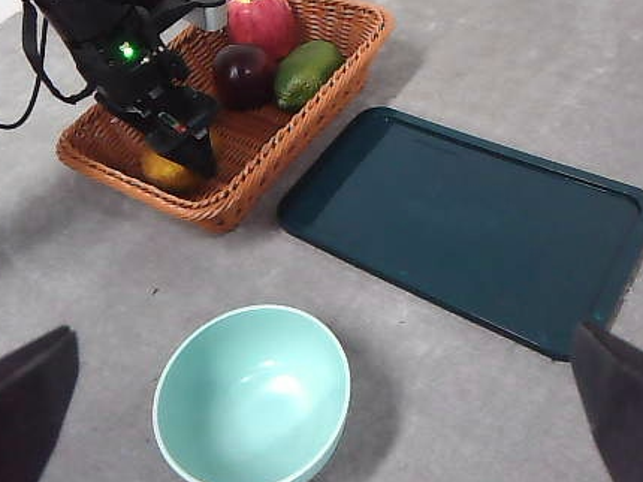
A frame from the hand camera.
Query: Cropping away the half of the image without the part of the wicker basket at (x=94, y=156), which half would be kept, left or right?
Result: Left.
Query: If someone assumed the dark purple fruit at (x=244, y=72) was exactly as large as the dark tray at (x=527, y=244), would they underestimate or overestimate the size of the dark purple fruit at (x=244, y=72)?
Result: Overestimate.
